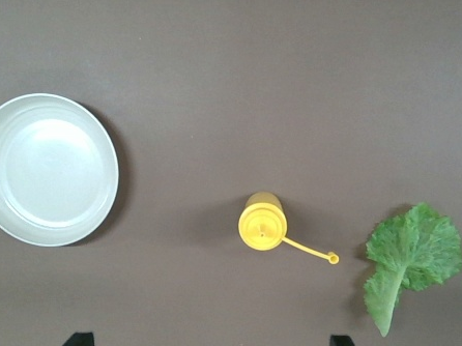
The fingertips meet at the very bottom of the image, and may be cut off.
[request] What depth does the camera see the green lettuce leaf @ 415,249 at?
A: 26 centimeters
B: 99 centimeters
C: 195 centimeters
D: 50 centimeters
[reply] D
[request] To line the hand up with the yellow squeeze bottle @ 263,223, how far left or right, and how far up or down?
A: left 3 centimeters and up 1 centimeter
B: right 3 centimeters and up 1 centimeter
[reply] B
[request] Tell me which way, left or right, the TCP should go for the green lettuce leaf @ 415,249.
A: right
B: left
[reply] A
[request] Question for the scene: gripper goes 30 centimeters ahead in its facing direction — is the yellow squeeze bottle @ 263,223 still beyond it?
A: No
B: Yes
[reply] A
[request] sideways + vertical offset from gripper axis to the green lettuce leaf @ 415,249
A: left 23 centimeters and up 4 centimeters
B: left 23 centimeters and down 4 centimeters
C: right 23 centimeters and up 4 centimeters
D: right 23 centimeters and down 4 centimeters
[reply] D
